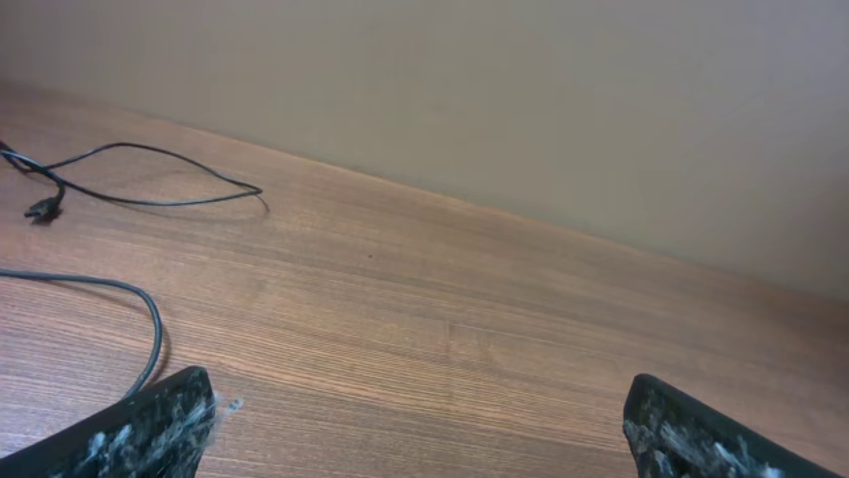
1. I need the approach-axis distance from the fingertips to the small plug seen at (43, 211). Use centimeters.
It's 25.5 cm.
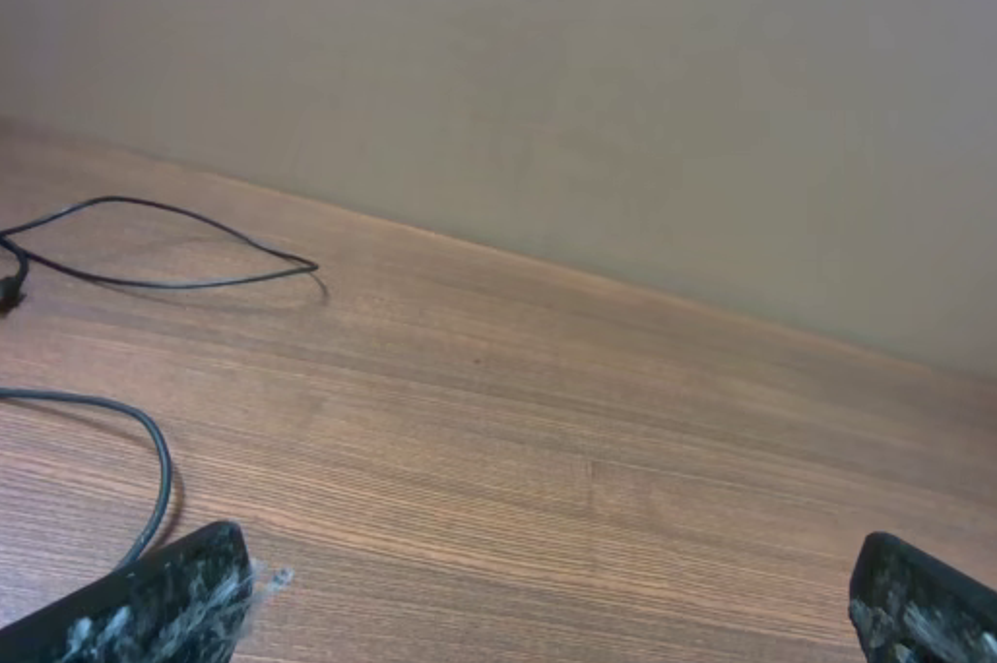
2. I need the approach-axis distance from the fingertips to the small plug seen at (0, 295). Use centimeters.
It's 25.9 cm.
